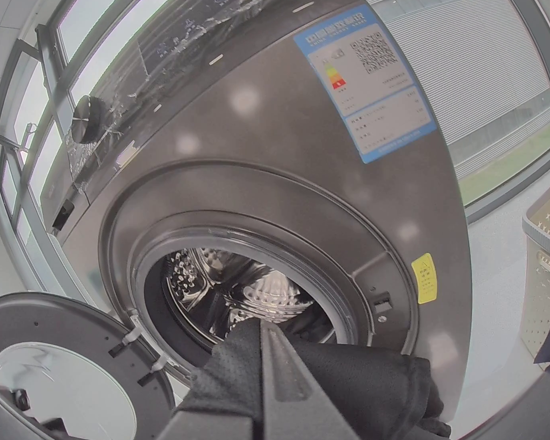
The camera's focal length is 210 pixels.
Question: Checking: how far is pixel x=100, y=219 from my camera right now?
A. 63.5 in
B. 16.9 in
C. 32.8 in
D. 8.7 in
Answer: D

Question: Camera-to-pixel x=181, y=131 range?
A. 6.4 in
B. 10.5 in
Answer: A

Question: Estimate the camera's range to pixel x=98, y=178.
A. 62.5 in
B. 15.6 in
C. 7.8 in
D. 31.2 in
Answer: C

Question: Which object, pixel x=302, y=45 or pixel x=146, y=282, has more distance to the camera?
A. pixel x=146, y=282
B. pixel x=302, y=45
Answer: A

